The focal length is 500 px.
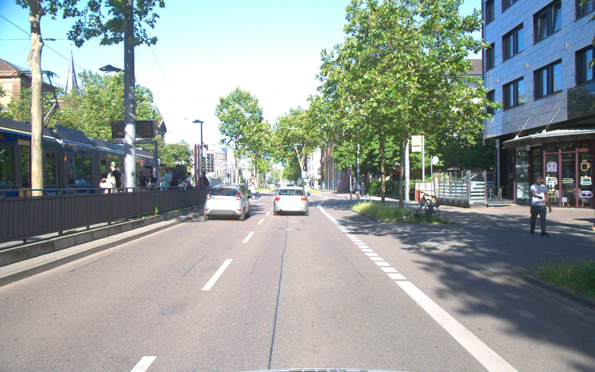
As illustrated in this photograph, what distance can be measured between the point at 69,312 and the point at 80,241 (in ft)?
18.1

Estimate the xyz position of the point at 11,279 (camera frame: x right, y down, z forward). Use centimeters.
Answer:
(-435, 137, 748)

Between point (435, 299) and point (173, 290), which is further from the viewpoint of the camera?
point (173, 290)

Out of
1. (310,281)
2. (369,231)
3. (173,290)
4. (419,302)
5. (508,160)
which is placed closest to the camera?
(419,302)

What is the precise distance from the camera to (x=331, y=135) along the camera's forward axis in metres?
28.2

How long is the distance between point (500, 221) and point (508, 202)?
1035cm

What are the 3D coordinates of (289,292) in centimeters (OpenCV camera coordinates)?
(-19, 152, 728)

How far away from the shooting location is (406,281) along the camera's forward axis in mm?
8202

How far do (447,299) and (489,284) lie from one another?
151 cm

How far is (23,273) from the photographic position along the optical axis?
7.93 metres

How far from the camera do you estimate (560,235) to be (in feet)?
46.3

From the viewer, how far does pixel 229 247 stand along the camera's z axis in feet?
41.0

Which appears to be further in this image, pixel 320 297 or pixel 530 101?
pixel 530 101

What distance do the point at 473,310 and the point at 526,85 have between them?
26.1m

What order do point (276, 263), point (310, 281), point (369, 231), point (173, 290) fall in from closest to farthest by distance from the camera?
point (173, 290)
point (310, 281)
point (276, 263)
point (369, 231)

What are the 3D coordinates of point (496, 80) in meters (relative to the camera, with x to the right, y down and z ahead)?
(12.89, -6.48, 33.26)

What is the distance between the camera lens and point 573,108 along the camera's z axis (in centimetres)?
2427

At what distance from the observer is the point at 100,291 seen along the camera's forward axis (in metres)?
7.29

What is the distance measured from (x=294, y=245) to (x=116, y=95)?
4346 centimetres

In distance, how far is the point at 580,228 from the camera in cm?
1554

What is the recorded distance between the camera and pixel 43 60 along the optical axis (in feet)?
38.0

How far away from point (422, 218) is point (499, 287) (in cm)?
1216

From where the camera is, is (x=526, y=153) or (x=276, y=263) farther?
(x=526, y=153)
